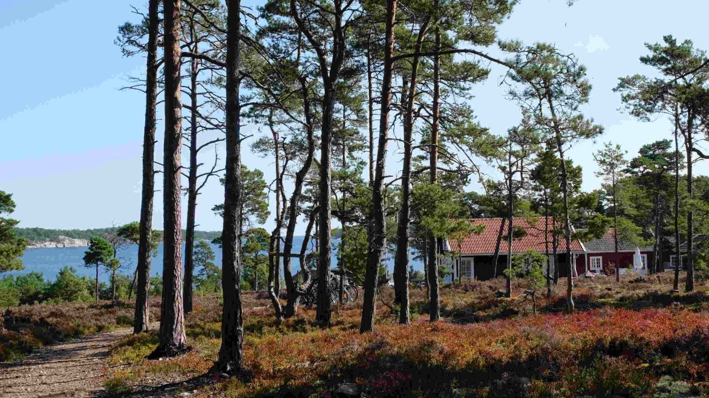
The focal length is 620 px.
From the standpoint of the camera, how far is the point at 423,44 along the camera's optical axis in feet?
70.0

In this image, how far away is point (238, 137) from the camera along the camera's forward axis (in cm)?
1118

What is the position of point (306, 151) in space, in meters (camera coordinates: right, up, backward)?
(-2.34, 2.30, -29.67)

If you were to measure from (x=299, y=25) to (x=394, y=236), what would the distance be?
25.6m

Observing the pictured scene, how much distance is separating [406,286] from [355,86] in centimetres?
889

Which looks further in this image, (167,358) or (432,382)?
(167,358)

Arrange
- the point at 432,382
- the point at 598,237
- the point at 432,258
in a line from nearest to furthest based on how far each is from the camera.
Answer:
the point at 432,382, the point at 432,258, the point at 598,237

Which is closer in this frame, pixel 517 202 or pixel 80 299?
pixel 517 202

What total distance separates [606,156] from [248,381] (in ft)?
177

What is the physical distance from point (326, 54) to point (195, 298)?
2737 centimetres

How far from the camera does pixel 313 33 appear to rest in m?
17.6

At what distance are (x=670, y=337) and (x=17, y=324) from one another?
19.6 meters

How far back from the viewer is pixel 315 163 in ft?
106

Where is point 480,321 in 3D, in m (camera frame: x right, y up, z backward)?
(4.47, -4.34, -22.41)

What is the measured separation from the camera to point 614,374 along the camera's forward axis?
10.2m

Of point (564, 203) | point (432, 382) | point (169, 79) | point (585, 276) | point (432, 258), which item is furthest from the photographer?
point (585, 276)

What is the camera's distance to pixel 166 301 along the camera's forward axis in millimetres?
14041

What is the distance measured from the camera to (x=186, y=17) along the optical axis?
658 inches

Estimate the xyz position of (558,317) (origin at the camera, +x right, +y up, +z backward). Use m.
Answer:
(6.28, -3.63, -19.53)

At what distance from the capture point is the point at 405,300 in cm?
1983

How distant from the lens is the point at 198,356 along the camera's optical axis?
43.0 feet

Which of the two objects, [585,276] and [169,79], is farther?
[585,276]

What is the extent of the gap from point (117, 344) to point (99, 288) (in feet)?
196
